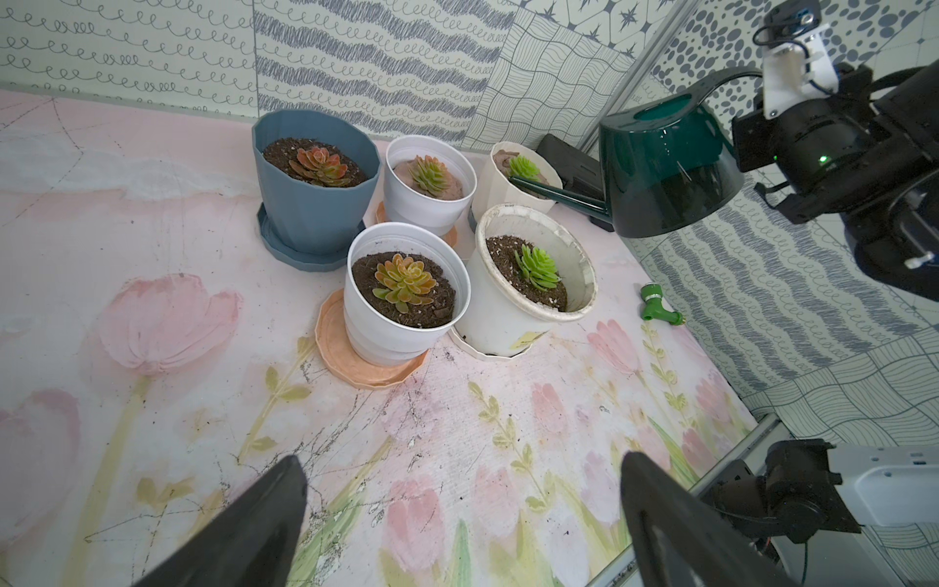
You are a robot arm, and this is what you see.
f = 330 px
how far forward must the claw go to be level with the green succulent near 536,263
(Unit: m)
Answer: 0.320
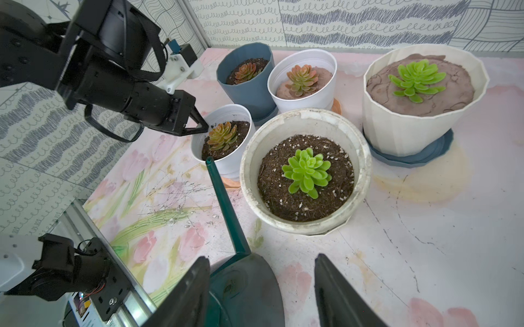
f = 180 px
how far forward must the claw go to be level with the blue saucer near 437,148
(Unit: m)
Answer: 0.224
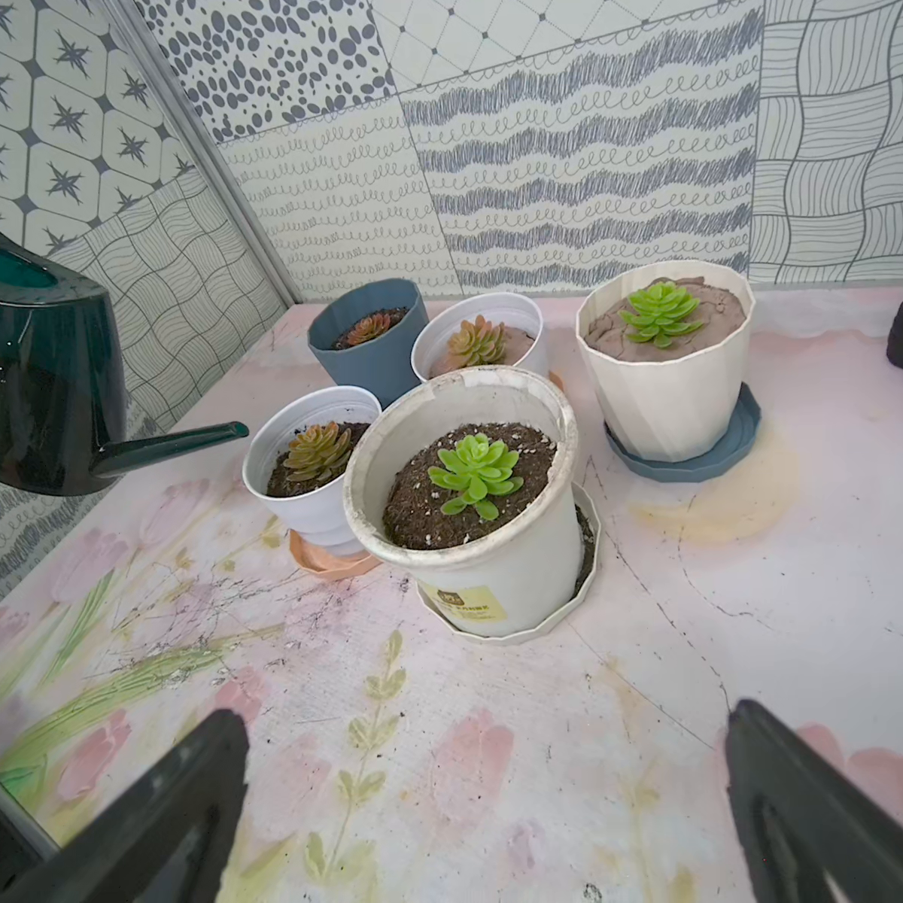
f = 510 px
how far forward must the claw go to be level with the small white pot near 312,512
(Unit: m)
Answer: 0.282
